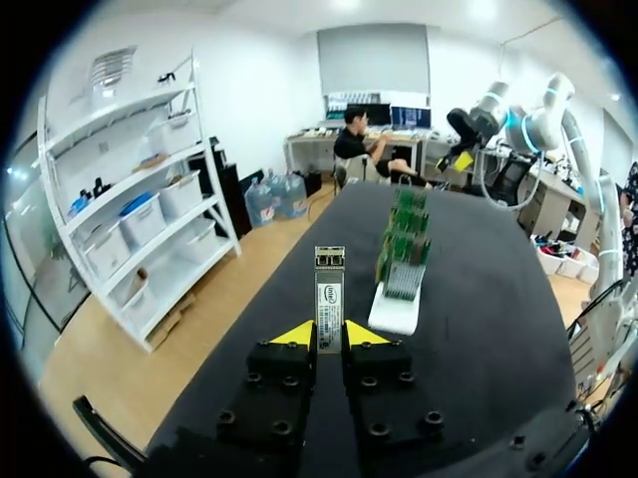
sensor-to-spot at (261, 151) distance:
235 centimetres
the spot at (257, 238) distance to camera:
193 centimetres
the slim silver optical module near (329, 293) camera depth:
12 centimetres
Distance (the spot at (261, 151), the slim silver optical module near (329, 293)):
266 centimetres
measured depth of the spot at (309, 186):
263 centimetres
